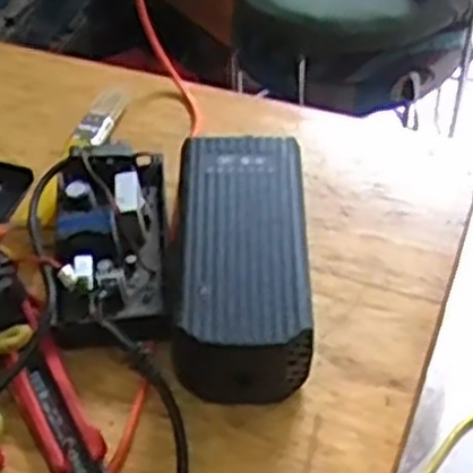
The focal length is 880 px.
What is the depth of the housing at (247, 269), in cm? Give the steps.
Edges: (239, 137), (239, 403)
True size ≈ 15.5 cm
Size in the image = 403 − 137 = 266 px
Distance from the camera = focal length × true size ÷ size in the image = 880 × 15.5 ÷ 266 = 51.3 cm
